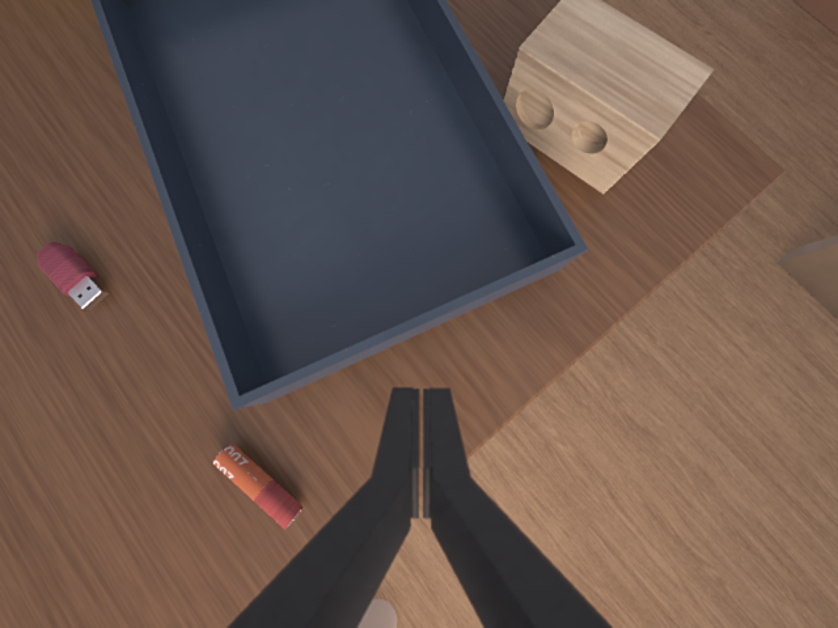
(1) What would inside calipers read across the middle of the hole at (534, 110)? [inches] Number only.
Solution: 0.8
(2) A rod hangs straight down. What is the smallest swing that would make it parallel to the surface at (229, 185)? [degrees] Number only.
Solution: 90
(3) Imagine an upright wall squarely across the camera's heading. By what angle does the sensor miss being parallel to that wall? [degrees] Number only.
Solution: 80
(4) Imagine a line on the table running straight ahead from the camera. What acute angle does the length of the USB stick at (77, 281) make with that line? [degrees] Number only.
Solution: 46
